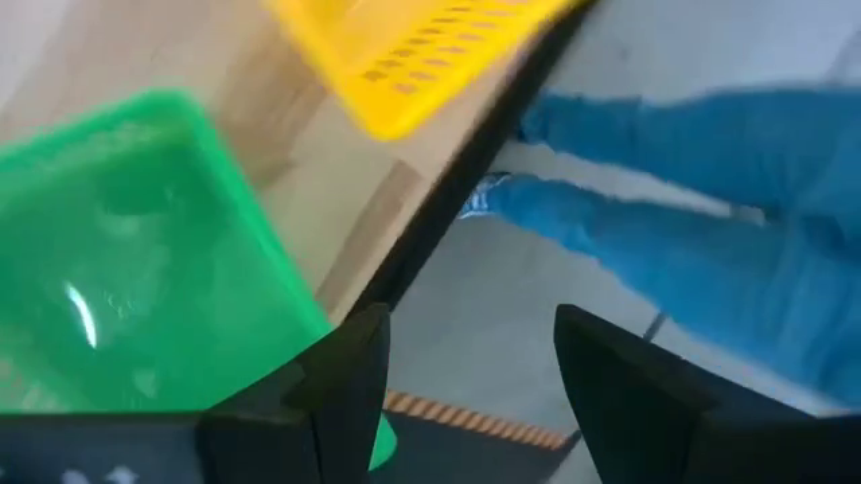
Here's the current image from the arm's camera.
Query: The gripper needs to line up with the green basket at (159, 308); what side-to-side move does that take? No need to be exact.
Result: Left by 0.13 m
Query: Left or right: where is the yellow basket at (398, 51) relative to the jaws?
Result: Left
Query: How far is the green basket at (159, 308) beyond where the jaws currently end, along the gripper axis? No need to be exact.
Result: 0.07 m
